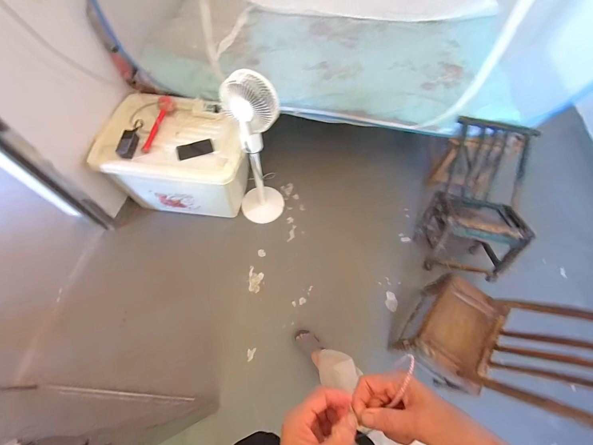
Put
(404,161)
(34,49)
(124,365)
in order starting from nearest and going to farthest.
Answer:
(34,49)
(124,365)
(404,161)

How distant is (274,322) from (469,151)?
53.91 inches

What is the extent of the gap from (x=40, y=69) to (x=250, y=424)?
5.509 ft

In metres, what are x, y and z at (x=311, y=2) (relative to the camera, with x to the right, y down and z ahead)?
(0.120, -1.731, 2.130)

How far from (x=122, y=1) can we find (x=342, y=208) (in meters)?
1.43

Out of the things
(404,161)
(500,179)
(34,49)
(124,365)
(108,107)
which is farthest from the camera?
(404,161)

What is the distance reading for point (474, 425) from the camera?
11.31 inches

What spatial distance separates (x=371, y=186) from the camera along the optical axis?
5.375 ft

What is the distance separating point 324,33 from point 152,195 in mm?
1353

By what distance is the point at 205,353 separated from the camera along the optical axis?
1.34 meters

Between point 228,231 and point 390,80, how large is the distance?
121.2 cm

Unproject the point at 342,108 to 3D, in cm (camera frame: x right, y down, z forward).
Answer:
(26.4, -64.8, 153.9)

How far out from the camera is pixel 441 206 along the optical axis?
1.40m

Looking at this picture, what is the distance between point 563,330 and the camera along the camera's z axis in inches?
37.62

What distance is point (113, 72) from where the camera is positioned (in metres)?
1.29

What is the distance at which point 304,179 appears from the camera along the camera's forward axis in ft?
5.53

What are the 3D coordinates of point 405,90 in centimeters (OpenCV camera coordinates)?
(57.5, -69.8, 143.1)

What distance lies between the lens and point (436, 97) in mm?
1404

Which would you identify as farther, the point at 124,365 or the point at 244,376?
the point at 244,376

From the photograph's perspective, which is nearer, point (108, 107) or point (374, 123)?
point (108, 107)

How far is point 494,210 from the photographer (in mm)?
1381

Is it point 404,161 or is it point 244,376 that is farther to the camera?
point 404,161

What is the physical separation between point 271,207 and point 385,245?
0.67 metres
